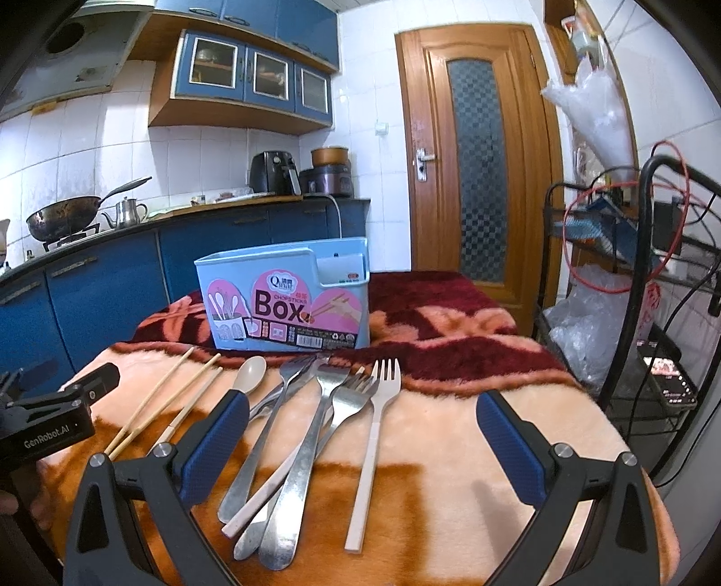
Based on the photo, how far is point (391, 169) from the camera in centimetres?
145.1

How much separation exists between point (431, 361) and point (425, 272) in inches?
13.66

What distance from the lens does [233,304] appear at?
26.9 centimetres

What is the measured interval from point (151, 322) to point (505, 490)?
1.673 feet

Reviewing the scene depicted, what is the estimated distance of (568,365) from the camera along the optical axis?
0.293 meters

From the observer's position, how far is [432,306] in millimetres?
374

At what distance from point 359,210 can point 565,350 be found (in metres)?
1.441

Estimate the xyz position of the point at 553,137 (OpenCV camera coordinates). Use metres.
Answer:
(0.974, -0.891, 0.929)

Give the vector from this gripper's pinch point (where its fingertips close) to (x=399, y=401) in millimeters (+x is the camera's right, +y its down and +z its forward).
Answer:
(28, 29, 68)

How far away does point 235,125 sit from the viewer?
1164 mm

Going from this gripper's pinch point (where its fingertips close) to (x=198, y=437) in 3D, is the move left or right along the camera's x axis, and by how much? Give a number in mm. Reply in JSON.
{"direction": "left", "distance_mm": 53}

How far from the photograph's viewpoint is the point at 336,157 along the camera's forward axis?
139.7 centimetres

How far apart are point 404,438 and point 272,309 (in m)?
0.178

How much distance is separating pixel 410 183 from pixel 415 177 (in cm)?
5.6

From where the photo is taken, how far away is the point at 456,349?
25.8 cm

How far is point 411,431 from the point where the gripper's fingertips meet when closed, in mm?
64

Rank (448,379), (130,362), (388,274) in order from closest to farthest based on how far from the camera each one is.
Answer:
(448,379)
(130,362)
(388,274)

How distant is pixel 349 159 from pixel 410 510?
178.6 centimetres

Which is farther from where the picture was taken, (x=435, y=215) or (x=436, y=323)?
(x=435, y=215)

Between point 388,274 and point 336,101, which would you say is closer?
point 388,274

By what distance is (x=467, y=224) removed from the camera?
4.319 feet

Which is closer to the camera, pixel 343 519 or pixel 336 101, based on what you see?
pixel 343 519

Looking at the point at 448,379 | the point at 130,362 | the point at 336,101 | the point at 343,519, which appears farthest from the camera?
the point at 336,101

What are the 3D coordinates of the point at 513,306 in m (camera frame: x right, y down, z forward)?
(0.828, -0.038, 1.349)

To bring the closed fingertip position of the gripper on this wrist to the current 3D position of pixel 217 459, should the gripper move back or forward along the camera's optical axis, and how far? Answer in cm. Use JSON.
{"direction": "back", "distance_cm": 5.6}

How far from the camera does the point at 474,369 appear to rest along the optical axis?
226 millimetres

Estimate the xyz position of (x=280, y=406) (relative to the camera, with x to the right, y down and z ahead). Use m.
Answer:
(-0.061, 0.071, 0.195)
